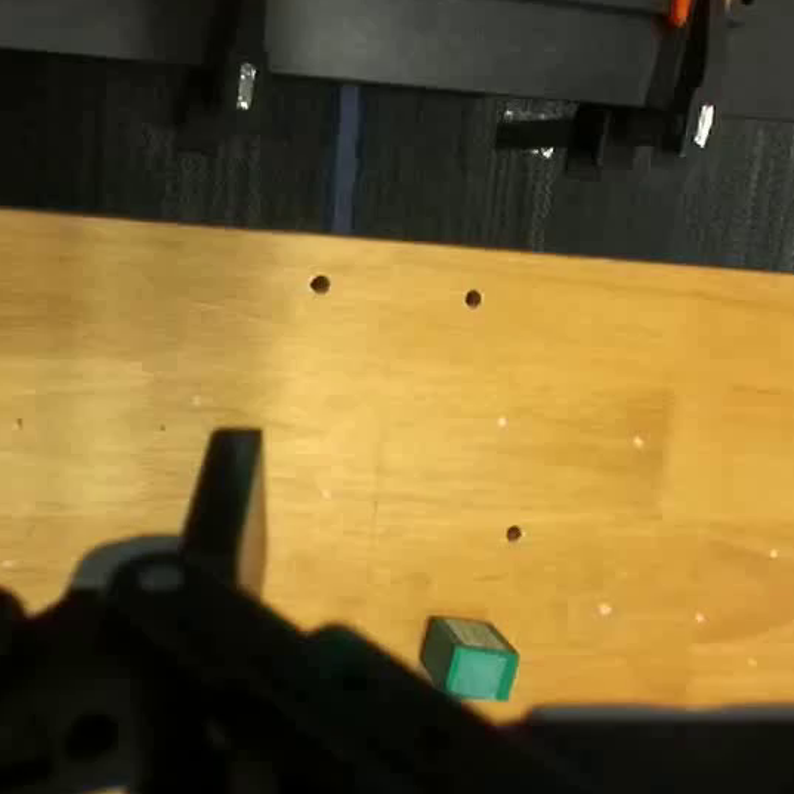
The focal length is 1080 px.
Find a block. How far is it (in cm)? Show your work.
Position in the image: (467, 658)
Endpoints: (420, 653), (517, 664)
Size in pixels = √((517 - 420)² + (664 - 653)²) = 98 px
Actual size ≈ 5.3 cm
Distance from the camera = focal length · actual size / size in pixels = 1080 · 5.3 / 98 = 58.4 cm
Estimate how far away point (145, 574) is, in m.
0.114
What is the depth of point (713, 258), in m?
1.471
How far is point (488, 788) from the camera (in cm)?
7.7
